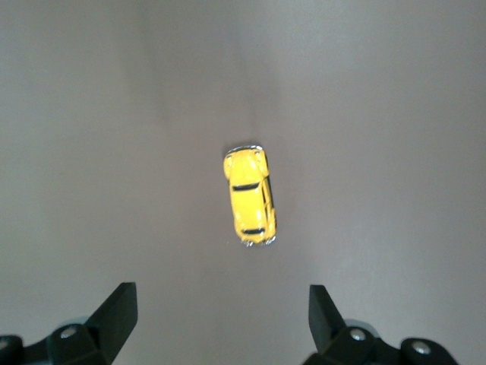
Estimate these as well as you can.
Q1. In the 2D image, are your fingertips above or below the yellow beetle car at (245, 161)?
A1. below

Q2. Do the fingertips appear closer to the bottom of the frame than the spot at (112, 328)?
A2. no

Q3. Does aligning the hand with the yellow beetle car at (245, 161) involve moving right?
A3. yes

